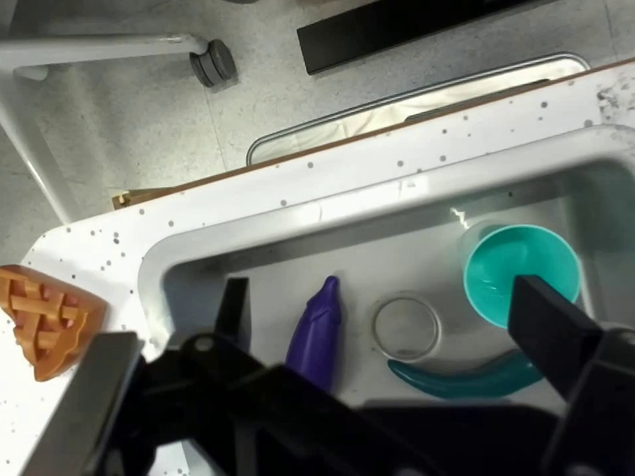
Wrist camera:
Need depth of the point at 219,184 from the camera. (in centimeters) 23.7
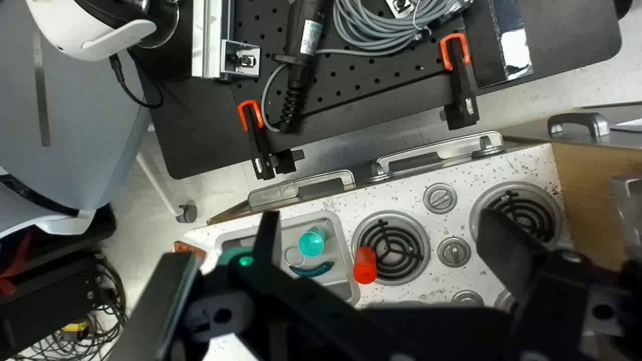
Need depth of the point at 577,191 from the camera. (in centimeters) 52.9
